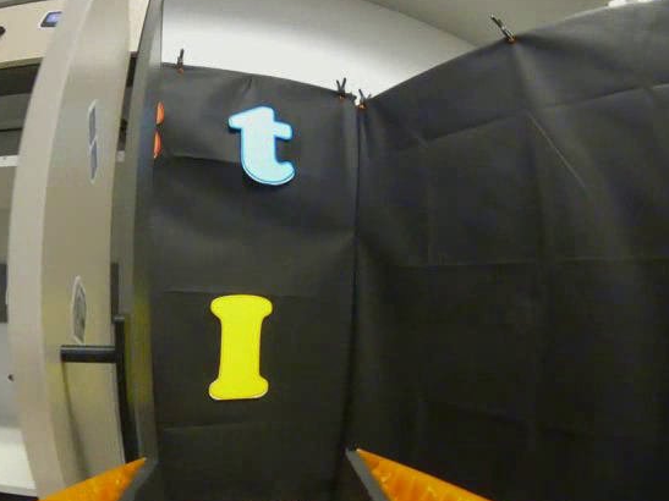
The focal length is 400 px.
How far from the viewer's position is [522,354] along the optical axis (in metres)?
0.695

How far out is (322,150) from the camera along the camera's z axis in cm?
117.9

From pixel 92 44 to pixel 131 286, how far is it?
0.253 metres

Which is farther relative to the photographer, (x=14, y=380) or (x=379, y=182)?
(x=379, y=182)

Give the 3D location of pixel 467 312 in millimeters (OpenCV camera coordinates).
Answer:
(300, 146, 828)

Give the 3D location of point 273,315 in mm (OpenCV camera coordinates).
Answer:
(-161, 198, 1024)

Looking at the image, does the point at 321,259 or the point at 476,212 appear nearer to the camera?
the point at 476,212

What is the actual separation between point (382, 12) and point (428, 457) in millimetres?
3013

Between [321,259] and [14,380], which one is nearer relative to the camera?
[14,380]

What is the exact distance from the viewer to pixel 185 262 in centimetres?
92.5

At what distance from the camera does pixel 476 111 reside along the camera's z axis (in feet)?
2.783

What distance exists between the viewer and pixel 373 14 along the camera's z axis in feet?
7.757

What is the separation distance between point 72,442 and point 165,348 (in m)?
0.803

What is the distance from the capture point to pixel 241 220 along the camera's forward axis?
1016 millimetres

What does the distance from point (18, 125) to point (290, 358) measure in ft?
2.998

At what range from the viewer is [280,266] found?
3.452ft

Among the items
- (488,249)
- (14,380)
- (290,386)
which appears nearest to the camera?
(14,380)

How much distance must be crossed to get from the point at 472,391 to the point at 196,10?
2245 millimetres

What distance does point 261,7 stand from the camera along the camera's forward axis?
6.099 feet

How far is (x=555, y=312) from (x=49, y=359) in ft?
2.493

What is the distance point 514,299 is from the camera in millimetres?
735

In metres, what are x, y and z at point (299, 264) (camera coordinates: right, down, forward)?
(-0.097, 0.044, 1.082)

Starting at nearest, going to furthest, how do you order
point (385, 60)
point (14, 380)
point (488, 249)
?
point (14, 380) < point (488, 249) < point (385, 60)
